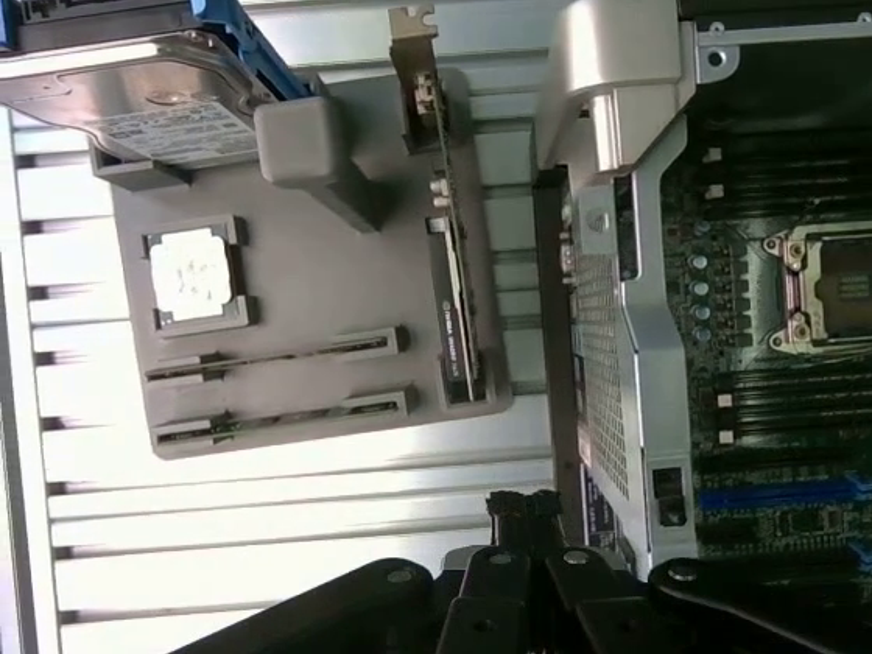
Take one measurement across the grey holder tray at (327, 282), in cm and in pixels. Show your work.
Real span ≈ 21.4 cm
Edge pixels: (128, 291), (486, 238)
Span in the image = √((486 - 128)² + (291 - 238)²) = 362 px
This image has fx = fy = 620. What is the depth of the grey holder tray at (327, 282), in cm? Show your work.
Distance = focal length · real span / span in the image = 620 · 21.4 / 362 = 36.7 cm
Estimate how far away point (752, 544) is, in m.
0.36
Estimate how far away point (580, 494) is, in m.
0.35
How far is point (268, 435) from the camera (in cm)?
36.2
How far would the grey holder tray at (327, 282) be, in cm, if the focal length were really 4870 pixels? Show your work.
Distance = focal length · real span / span in the image = 4870 · 21.4 / 362 = 287.9 cm
